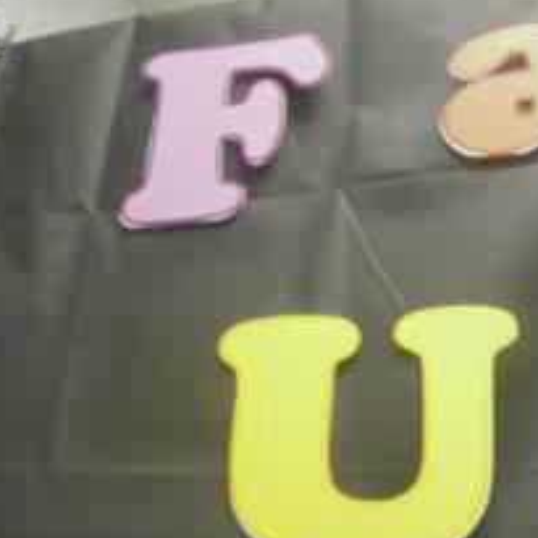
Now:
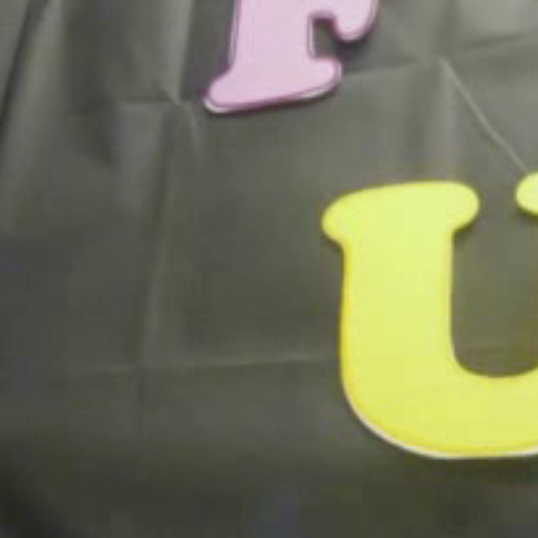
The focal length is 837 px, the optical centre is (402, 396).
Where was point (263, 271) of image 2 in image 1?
[164, 387]
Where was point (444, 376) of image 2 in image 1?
[321, 496]
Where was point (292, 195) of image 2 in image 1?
[194, 315]
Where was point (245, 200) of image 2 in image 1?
[150, 317]
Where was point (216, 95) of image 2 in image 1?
[129, 212]
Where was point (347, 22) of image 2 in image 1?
[254, 147]
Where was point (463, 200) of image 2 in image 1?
[346, 334]
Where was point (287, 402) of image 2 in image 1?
[181, 510]
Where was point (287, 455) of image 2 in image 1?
out of view
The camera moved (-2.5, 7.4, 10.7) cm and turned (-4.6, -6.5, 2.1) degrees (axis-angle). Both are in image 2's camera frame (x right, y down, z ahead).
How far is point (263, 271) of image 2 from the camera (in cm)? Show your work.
Same point in image 1: (164, 387)
Lens distortion: too large to triangulate
Depth ≈ 94.4 cm
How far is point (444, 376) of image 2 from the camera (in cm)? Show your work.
Same point in image 1: (321, 496)
Lens distortion: too large to triangulate
Depth ≈ 85.3 cm
